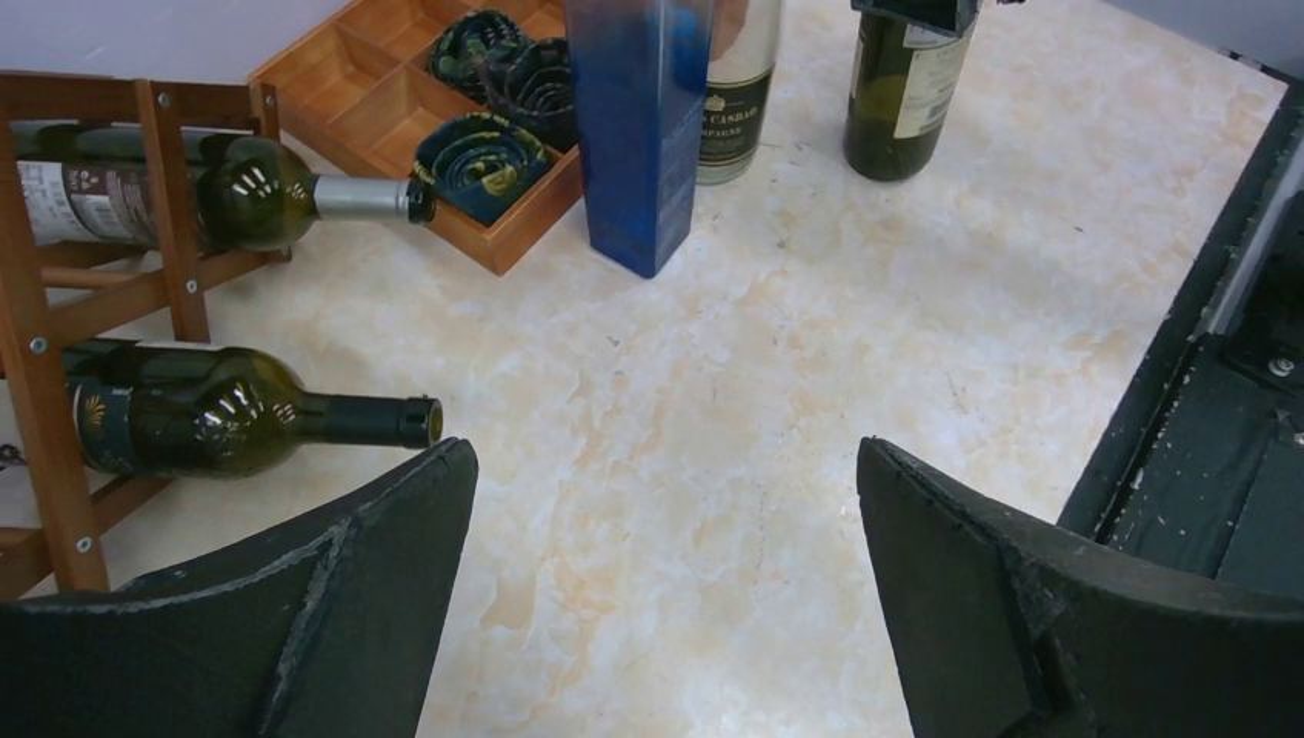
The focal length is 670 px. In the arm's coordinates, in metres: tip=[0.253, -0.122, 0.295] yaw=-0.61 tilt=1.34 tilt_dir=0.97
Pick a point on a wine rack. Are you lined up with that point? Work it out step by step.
Wine rack: at (128, 292)
Where the gripper would land if lowered straight down: (678, 612)
Offset right in the picture ≈ -0.301 m
Offset up in the picture ≈ 0.150 m
Picture right, in the arm's axes = (cos(yaw), sin(yaw)) = (cos(-0.61), sin(-0.61)) = (0.820, -0.573)
Picture up, in the arm's axes = (-sin(yaw), cos(yaw)) = (0.573, 0.820)
Move = offset right · picture right + offset up · picture up = -0.301 · (0.820, -0.573) + 0.150 · (0.573, 0.820) = (-0.161, 0.295) m
Target = tip + move = (0.253, -0.122) + (-0.161, 0.295) = (0.092, 0.173) m
Distance to move = √((-0.161)² + 0.295²) = 0.336 m
Lined up (within 0.02 m)? 0.336 ≥ 0.02, so no
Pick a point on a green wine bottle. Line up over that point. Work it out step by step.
Green wine bottle: at (188, 408)
Where the gripper would land if lowered straight down: (678, 612)
Offset right in the picture ≈ -0.250 m
Offset up in the picture ≈ 0.084 m
Picture right, in the arm's axes = (cos(yaw), sin(yaw)) = (cos(-0.61), sin(-0.61)) = (0.820, -0.573)
Picture up, in the arm's axes = (-sin(yaw), cos(yaw)) = (0.573, 0.820)
Move = offset right · picture right + offset up · picture up = -0.250 · (0.820, -0.573) + 0.084 · (0.573, 0.820) = (-0.157, 0.212) m
Target = tip + move = (0.253, -0.122) + (-0.157, 0.212) = (0.096, 0.090) m
Distance to move = √((-0.157)² + 0.212²) = 0.264 m
Lined up before the move (within 0.02 m)? 0.264 ≥ 0.02, so no
